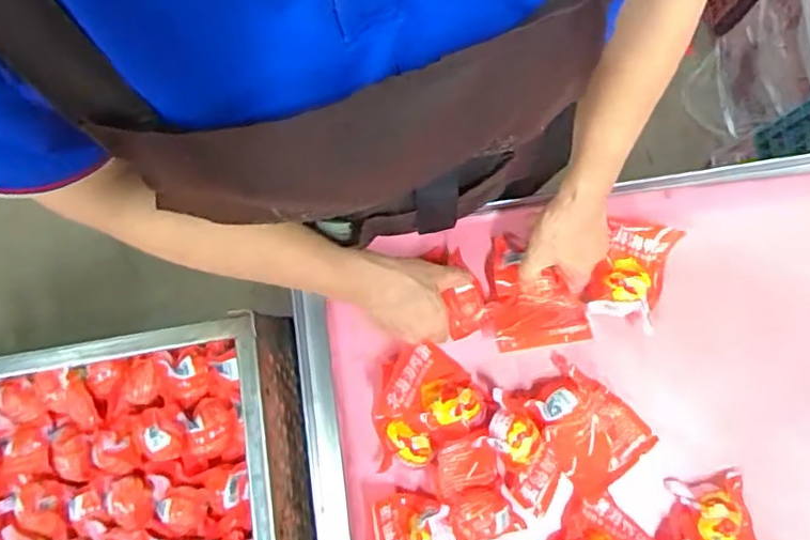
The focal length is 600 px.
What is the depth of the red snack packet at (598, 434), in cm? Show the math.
Endpoints: (536, 381), (624, 474)
Actual span ≈ 12.9 cm
Span in pixels = sqrt((624 - 536)^2 + (474 - 381)^2) = 128 px
Depth = focal length * actual span / span in pixels = 600 * 12.9 / 128 = 60.5 cm
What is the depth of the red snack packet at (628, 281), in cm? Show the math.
Endpoints: (649, 223), (616, 317)
Actual span ≈ 10.6 cm
Span in pixels = sqrt((649 - 616)^2 + (317 - 223)^2) = 100 px
Depth = focal length * actual span / span in pixels = 600 * 10.6 / 100 = 63.6 cm
